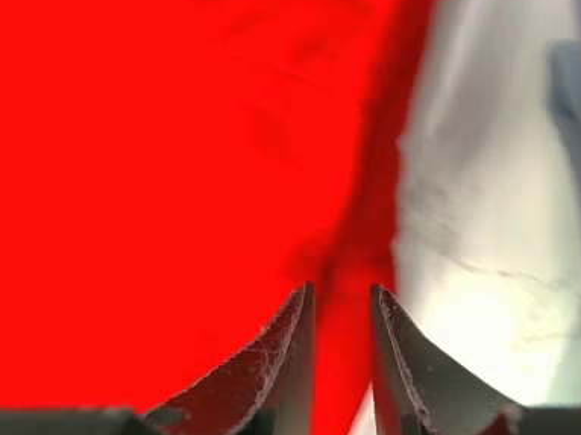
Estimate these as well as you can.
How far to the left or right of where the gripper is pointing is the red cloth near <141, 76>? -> The TCP must translate sideways to align with the red cloth near <141, 76>, by 5.2 cm left.
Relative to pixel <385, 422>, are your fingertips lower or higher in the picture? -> In the picture, the fingertips appear higher than pixel <385, 422>.
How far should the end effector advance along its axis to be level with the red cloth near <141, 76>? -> For the fingertips to be even with the red cloth near <141, 76>, the arm must advance 4.8 cm.
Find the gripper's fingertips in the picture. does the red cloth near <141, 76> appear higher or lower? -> The red cloth near <141, 76> is higher in the picture.
